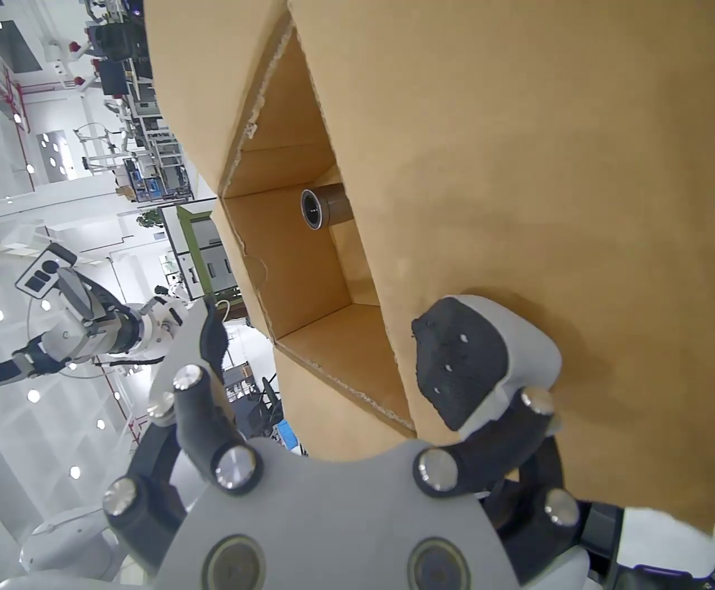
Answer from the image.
1. Need to know how much deeper the cylinder at (322, 207) is than pixel (456, 174). Tell me briefly.
About 22.4 cm.
2. Let me know the depth of pixel (181, 242). Answer in a sentence.
It's 189.7 cm away.
3. I'd like the distance from the camera to pixel (577, 259). Answer in a sentence.
It's about 7.4 cm away.
4. From this vantage point, how far off is pixel (427, 185)? Answer in a sentence.
It's roughly 9.7 cm from the lens.
